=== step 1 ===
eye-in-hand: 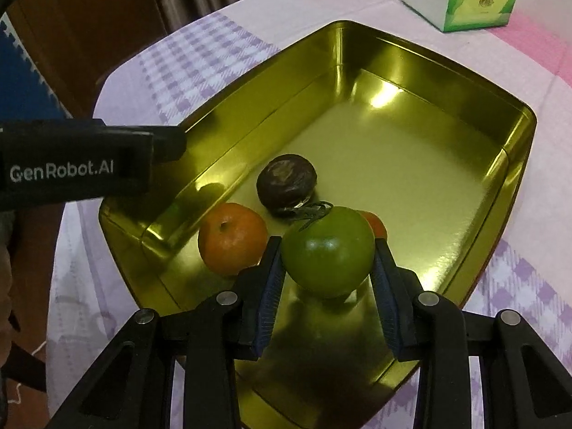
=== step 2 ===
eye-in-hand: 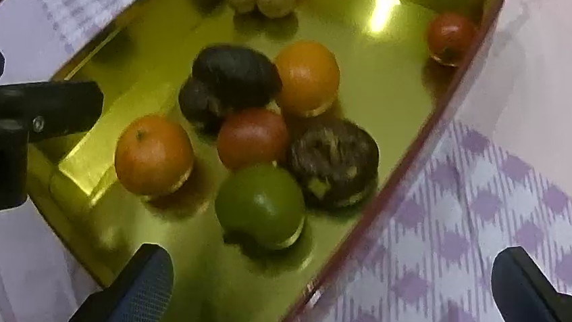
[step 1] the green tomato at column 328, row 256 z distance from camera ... 9.6 centimetres.
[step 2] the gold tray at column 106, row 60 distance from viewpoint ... 21.2 centimetres.
